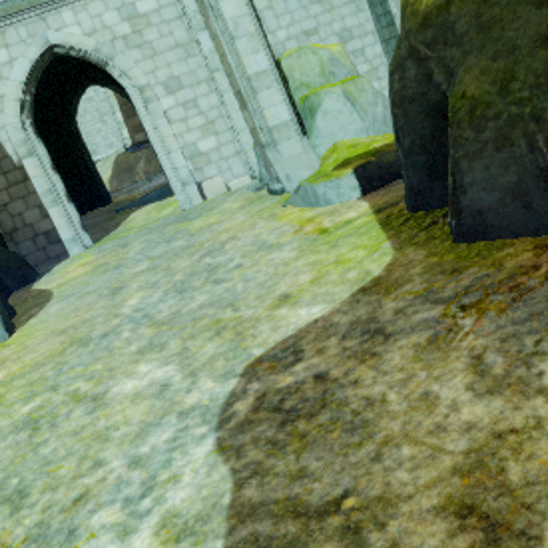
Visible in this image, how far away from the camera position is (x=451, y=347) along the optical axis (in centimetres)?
450

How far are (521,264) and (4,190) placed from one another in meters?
13.7

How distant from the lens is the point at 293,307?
6581 mm

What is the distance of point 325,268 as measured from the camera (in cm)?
736

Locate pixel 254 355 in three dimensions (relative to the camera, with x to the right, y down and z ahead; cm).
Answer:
(-15, 71, 587)

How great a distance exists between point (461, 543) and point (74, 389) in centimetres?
504

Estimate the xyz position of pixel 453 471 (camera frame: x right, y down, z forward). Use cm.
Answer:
(95, 102, 335)

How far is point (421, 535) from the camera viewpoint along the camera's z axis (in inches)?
120

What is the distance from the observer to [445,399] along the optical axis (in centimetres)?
396

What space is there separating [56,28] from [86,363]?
10662 millimetres

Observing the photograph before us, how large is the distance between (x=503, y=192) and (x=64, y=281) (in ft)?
32.5

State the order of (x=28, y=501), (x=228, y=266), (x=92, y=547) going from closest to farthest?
(x=92, y=547) → (x=28, y=501) → (x=228, y=266)

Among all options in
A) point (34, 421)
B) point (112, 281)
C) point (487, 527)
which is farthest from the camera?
point (112, 281)

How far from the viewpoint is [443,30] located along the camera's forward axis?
6.68 metres

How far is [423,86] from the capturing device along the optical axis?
7278 millimetres

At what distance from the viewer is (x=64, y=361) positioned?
321 inches

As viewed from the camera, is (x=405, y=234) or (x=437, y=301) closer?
(x=437, y=301)

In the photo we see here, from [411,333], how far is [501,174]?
1.93 m

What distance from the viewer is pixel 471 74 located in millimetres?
6221

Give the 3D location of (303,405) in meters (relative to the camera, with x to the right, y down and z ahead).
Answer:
(0.24, 0.92, 4.66)

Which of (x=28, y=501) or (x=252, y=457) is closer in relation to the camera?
(x=252, y=457)

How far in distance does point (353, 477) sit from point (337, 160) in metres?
8.13

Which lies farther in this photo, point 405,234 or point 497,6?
point 405,234
